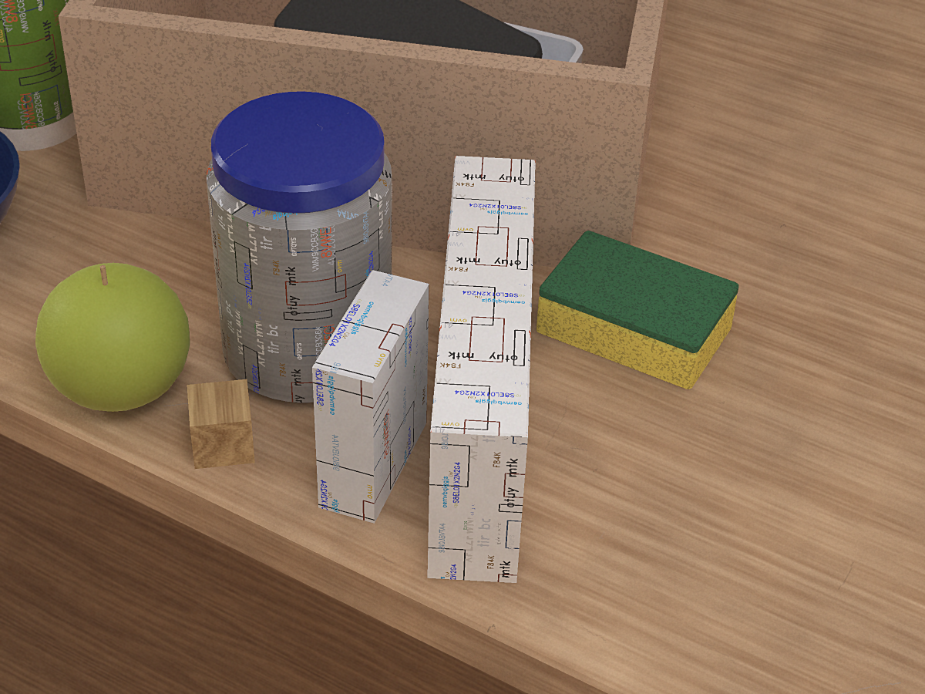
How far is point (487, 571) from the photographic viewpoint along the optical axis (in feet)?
2.33

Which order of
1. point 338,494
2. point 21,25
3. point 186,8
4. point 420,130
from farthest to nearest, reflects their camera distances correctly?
1. point 186,8
2. point 21,25
3. point 420,130
4. point 338,494

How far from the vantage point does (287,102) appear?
755mm

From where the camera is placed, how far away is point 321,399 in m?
0.70

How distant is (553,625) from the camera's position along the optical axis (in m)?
0.70

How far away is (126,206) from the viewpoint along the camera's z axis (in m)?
0.90

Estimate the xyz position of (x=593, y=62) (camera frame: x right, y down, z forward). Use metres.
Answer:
(0.081, -0.175, 1.008)

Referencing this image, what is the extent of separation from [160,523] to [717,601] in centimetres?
92.0

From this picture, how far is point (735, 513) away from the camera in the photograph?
2.461ft

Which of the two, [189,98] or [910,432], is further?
[189,98]

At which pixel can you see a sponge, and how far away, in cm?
[637,308], 80.8 cm

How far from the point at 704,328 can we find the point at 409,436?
0.512 feet

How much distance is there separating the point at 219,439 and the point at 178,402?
5.2 centimetres

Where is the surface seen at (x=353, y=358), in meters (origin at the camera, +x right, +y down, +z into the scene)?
(-0.046, 0.005, 0.690)

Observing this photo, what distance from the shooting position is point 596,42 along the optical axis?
998 mm

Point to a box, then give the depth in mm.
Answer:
[371,395], 685 mm

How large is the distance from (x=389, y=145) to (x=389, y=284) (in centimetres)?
14.0

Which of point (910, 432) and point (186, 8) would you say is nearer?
point (910, 432)

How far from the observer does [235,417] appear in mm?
748
